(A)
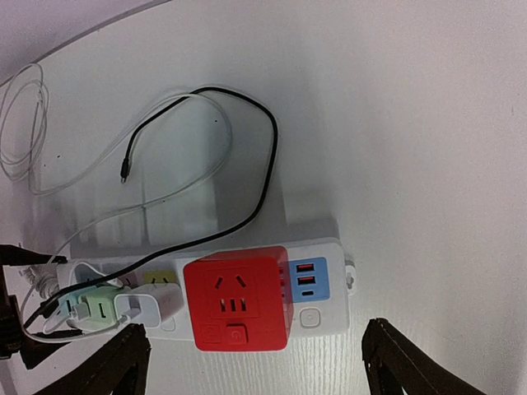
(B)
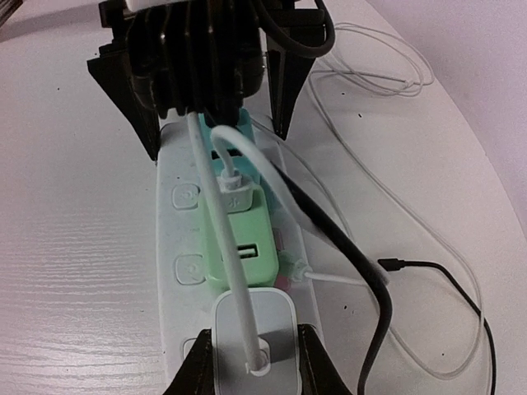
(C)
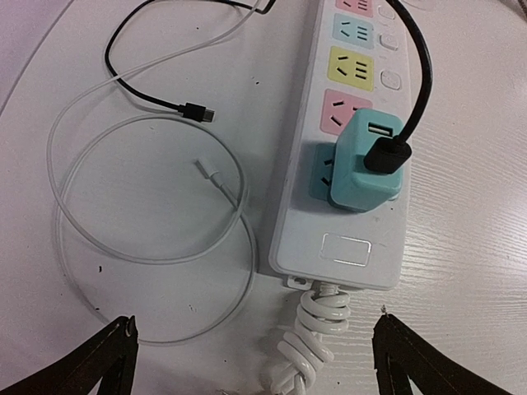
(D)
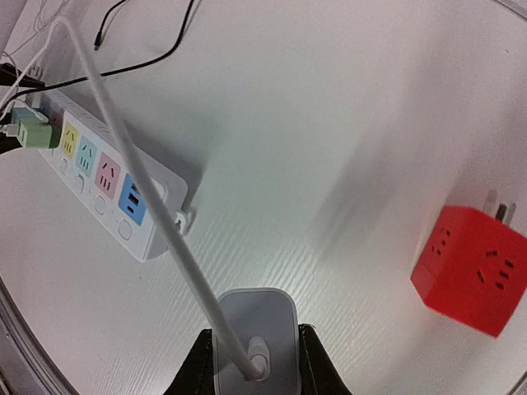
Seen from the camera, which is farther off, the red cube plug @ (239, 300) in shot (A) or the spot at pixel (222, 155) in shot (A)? The spot at pixel (222, 155) in shot (A) is the farther one.
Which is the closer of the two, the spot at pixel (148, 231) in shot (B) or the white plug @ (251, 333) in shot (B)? Should be the white plug @ (251, 333) in shot (B).
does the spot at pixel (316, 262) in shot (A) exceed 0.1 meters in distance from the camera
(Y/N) Y
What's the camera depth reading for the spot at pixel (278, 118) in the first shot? Looks like 0.250 meters.
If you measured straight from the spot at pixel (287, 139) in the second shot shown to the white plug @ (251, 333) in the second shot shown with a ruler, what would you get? About 0.173 meters, straight-line.
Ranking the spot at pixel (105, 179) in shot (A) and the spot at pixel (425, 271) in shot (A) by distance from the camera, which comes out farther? Probably the spot at pixel (105, 179) in shot (A).
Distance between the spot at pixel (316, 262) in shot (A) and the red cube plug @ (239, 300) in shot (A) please Looks like 0.075 meters.
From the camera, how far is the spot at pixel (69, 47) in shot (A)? Roughly 0.317 meters from the viewpoint.
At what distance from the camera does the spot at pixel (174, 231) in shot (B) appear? 0.142 meters.
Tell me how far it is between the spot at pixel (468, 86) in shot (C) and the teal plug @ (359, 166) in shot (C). I'd say 0.230 meters.
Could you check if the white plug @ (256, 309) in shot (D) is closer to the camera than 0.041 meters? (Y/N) N
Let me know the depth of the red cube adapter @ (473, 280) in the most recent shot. 0.116 meters from the camera.
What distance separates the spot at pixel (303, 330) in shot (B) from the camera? Depth: 0.087 meters.
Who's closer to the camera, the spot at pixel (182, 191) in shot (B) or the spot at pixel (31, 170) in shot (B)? Looks like the spot at pixel (182, 191) in shot (B).
